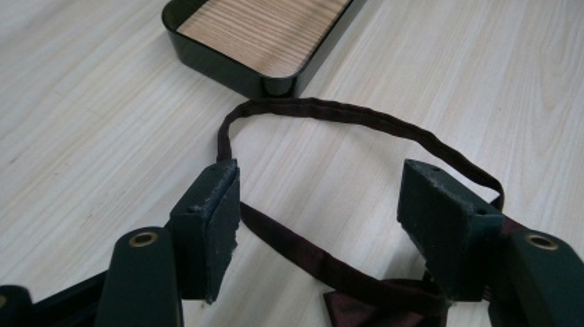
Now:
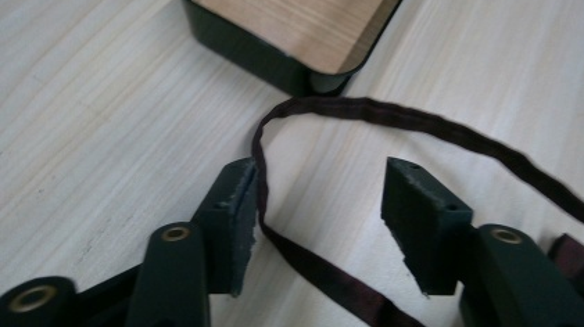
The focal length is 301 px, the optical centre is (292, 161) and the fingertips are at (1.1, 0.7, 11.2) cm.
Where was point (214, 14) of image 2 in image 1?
[193, 41]
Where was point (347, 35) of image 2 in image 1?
[299, 52]
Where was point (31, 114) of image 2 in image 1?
[52, 118]
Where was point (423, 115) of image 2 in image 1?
[357, 109]
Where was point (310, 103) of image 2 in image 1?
[265, 103]
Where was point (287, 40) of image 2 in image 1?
[251, 58]
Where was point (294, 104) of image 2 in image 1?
[253, 104]
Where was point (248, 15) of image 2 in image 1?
[220, 41]
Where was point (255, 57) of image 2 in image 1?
[225, 72]
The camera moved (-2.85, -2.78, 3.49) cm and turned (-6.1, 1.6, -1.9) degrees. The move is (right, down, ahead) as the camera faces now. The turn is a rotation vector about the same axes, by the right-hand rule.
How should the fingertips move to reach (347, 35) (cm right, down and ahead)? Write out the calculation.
Same point in image 1: (299, 52)
Lens distortion: small
With the camera's turn undone = (299, 52) rotated by (6.1, -1.6, 1.9) degrees = (295, 14)
Parallax in x = 295 - 347 = -52 px
Pixels from centre = 295 - 292 = 3 px
Depth = (focal length * move right - pixels from centre * move ahead) / parallax = (301 * (-2.85) - 3 * 3.49) / (-52) = (-857.85 - 10.47) / (-52) = -868.32 / (-52) = 16.7 cm
Right of the camera = (x - centre x) * depth / focal length = (347 - 292) * 16.7 / 301 = 3.1 cm
Down from the camera = (y - centre y) * depth / focal length = (35 - 161) * 16.7 / 301 = -7.0 cm
From the fingertips = (right, down, depth) - fingertips = (3.1, -7.0, 16.7) - (1.1, 0.7, 11.2) = (2.0, -7.7, 5.5) cm
If I closed now, would that point be between the fingertips? no
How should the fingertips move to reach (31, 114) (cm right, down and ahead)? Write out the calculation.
Same point in image 1: (52, 118)
Lens distortion: small
With the camera's turn undone = (52, 118) rotated by (6.1, -1.6, 1.9) degrees = (34, 75)
Parallax in y = 75 - 114 = -39 px
Pixels from centre = 75 - 161 = -86 px
Depth = (focal length * move down - pixels from centre * move ahead) / parallax = (301 * (-2.78) - (-86) * 3.49) / (-39) = (-836.78 - (-300.14)) / (-39) = -536.64 / (-39) = 13.8 cm
Right of the camera = (x - centre x) * depth / focal length = (31 - 292) * 13.8 / 301 = -12.0 cm
Down from the camera = (y - centre y) * depth / focal length = (114 - 161) * 13.8 / 301 = -2.2 cm
From the fingertips = (right, down, depth) - fingertips = (-12.0, -2.2, 13.8) - (1.1, 0.7, 11.2) = (-13.1, -2.9, 2.6) cm
If I closed now, would that point be between the fingertips? no
